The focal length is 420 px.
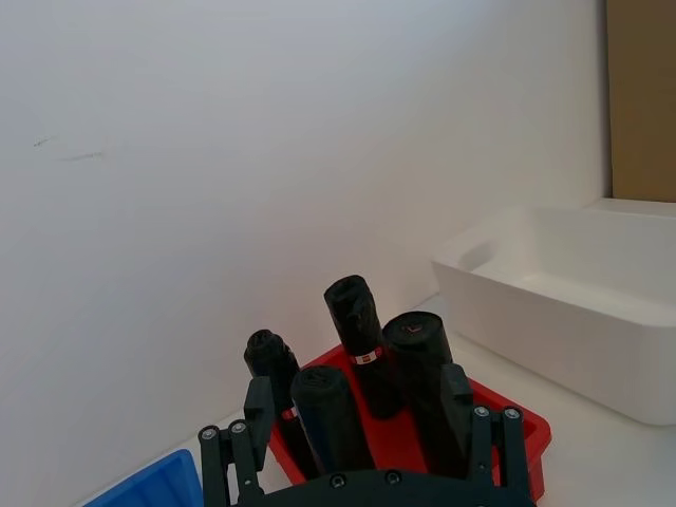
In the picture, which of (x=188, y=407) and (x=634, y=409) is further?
(x=188, y=407)

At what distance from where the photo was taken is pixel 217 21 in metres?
0.449

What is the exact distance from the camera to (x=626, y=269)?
0.502 metres

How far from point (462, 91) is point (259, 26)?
0.320 metres

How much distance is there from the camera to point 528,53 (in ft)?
2.248

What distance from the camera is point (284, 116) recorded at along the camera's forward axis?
0.504 m

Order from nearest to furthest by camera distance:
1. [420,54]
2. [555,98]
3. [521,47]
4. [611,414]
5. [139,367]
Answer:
[611,414] < [139,367] < [420,54] < [521,47] < [555,98]

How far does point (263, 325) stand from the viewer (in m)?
0.538

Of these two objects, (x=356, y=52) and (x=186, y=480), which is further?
(x=356, y=52)

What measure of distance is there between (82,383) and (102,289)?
0.345ft

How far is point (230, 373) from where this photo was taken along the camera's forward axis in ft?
1.729

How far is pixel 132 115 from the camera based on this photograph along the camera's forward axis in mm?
426

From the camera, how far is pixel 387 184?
59.3cm

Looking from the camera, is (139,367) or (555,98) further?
(555,98)

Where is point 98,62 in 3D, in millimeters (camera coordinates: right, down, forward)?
(-237, -181, 404)

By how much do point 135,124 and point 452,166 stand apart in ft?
1.456

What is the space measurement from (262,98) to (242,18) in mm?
87

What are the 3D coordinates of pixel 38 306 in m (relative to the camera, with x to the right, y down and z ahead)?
(-0.302, 0.060, 0.413)

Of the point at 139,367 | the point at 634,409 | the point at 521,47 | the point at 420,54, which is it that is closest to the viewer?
the point at 634,409

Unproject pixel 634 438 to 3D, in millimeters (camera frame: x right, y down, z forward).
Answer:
(254, 165, 356)

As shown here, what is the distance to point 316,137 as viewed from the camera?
1.734 ft

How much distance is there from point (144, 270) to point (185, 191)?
0.098 m

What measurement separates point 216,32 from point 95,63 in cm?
12.7
